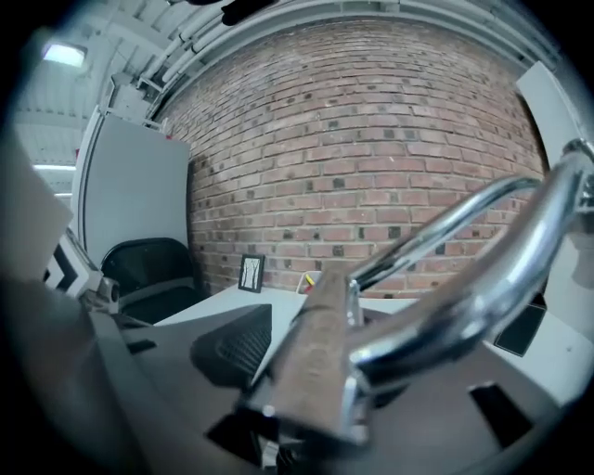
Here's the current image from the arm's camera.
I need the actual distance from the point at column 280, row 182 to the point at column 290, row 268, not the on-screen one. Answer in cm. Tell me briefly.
They're about 33.6 cm apart.

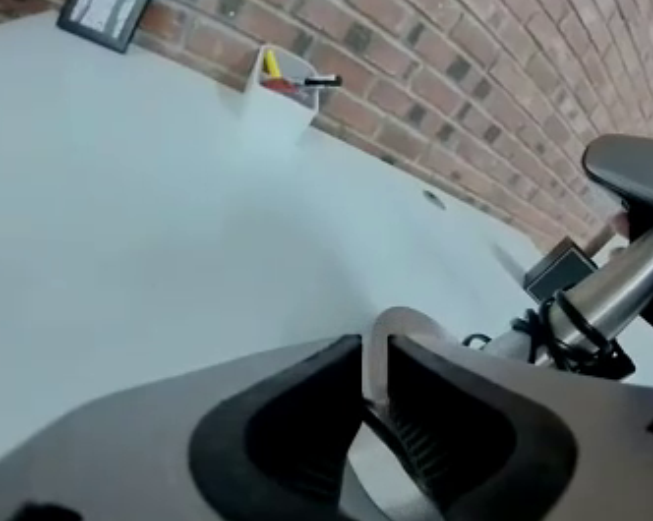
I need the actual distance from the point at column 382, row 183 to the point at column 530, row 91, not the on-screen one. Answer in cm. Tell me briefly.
They're about 40.2 cm apart.

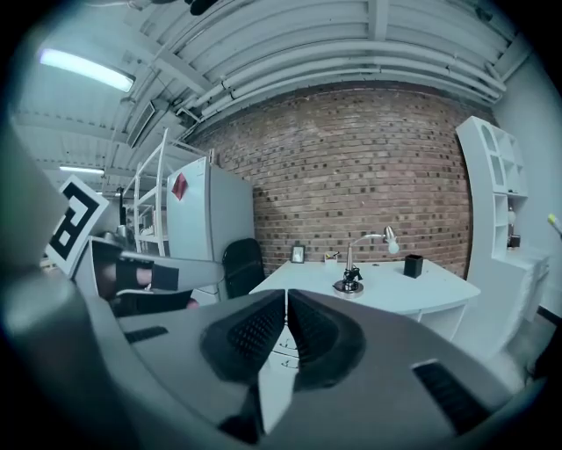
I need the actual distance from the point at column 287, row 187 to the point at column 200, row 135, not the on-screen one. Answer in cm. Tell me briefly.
They're about 167.0 cm apart.

